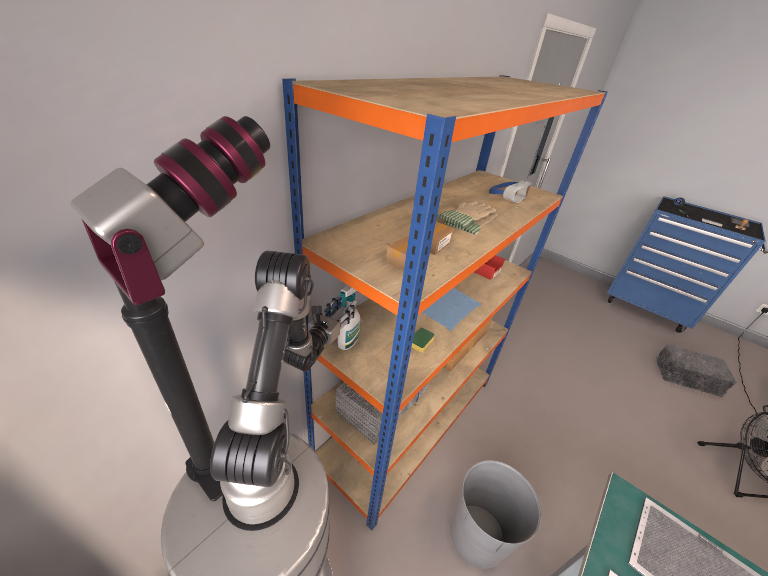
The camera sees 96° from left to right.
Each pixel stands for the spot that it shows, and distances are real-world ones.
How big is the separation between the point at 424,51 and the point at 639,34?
110.17 inches

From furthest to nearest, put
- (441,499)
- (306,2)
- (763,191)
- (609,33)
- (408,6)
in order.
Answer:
(763,191) > (609,33) > (441,499) > (408,6) > (306,2)

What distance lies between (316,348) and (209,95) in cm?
65.8

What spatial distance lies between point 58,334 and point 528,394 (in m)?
2.445

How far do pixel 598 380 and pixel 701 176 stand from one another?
6.340ft

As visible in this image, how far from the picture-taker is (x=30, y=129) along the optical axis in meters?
0.540

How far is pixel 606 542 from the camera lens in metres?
1.018

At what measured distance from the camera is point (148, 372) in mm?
882

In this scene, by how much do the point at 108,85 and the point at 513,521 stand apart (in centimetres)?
204.9

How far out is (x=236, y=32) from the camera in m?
0.695

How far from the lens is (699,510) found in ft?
6.115

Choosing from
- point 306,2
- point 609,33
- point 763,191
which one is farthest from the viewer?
point 763,191

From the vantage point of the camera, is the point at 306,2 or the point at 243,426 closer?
the point at 243,426

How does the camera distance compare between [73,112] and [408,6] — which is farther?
[408,6]

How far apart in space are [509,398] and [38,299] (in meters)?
2.374

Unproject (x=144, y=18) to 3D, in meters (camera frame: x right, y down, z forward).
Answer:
(-0.402, -0.452, 0.583)

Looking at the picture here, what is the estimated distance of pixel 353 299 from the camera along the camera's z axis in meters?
1.190

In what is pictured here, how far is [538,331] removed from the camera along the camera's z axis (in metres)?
2.930

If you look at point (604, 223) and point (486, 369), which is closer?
point (486, 369)

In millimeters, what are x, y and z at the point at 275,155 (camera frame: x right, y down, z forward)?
(-276, -337, 884)

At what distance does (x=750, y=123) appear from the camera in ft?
8.439

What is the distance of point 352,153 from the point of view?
3.563ft

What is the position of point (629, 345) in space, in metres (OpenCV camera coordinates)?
(2.044, 0.479, 2.891)
